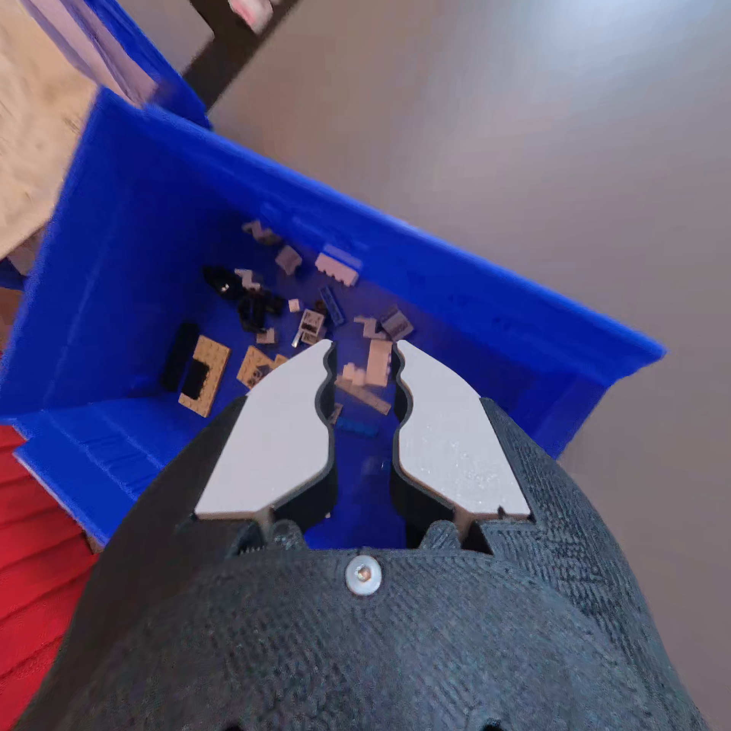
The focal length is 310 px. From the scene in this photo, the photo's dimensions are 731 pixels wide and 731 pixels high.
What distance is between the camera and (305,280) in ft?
0.785

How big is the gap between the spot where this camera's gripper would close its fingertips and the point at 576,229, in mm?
156

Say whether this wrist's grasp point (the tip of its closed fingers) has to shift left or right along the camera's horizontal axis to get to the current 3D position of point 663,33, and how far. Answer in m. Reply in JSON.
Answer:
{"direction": "right", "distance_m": 0.170}

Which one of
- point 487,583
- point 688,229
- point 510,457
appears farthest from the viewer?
point 688,229

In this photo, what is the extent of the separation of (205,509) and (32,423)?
0.761 ft

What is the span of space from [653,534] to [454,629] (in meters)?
0.216

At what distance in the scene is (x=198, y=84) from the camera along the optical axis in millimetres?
265

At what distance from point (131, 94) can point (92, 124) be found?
5.25 inches

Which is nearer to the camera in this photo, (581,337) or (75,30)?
(581,337)

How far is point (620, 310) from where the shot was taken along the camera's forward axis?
0.183m

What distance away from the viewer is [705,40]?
0.555 feet

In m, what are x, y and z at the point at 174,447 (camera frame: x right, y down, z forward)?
(-0.150, 0.064, 0.241)

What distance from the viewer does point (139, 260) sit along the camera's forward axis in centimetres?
21.3

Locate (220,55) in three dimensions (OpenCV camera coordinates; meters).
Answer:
(-0.122, -0.261, 0.258)

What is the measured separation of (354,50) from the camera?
22.6cm

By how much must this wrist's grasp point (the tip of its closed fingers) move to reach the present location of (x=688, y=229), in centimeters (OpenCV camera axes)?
(18.2, -6.8, 2.8)

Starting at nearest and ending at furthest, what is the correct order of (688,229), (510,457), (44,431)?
1. (510,457)
2. (688,229)
3. (44,431)

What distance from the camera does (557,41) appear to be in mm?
190

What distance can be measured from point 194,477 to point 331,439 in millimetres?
32

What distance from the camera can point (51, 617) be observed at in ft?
0.754

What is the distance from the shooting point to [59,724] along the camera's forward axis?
36mm

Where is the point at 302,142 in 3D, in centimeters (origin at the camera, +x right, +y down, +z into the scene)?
(-4.9, -17.4, 23.9)

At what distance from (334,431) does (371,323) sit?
87 millimetres

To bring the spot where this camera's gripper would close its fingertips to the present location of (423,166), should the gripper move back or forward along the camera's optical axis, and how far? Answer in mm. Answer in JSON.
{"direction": "forward", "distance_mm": 70}

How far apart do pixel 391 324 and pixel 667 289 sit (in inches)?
6.29

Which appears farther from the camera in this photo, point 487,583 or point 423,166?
point 423,166

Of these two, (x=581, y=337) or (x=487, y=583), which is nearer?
(x=487, y=583)
